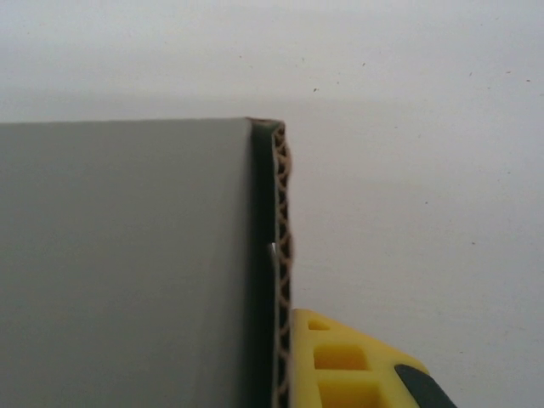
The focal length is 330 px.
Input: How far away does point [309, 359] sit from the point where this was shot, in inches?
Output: 2.7 inches, roughly.
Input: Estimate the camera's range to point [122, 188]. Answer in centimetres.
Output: Looks like 13.5 centimetres.
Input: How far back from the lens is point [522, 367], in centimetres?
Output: Around 11.3 centimetres.
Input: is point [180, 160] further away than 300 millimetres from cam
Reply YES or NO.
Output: NO.
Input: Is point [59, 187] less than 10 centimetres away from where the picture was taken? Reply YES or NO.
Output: NO.
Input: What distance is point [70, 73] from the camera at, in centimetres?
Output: 16.9 centimetres or so.
